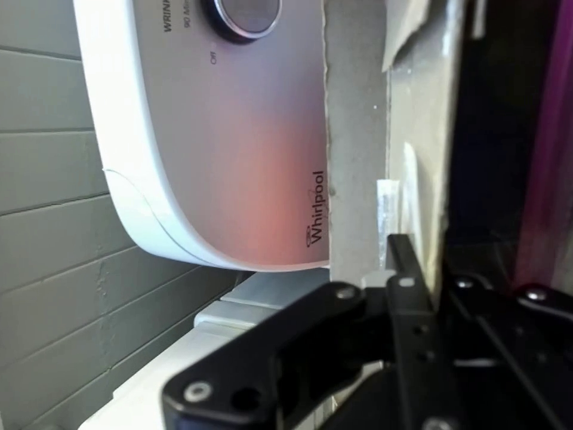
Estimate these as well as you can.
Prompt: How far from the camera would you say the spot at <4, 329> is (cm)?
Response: 51.3 centimeters

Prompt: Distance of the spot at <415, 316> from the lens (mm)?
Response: 100 millimeters

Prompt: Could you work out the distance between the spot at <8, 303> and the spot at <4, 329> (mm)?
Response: 30 millimeters

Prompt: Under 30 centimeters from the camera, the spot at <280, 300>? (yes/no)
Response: no

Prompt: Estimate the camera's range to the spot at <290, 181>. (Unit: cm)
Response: 34.5 centimeters

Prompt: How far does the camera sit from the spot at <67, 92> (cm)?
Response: 54.9 centimeters

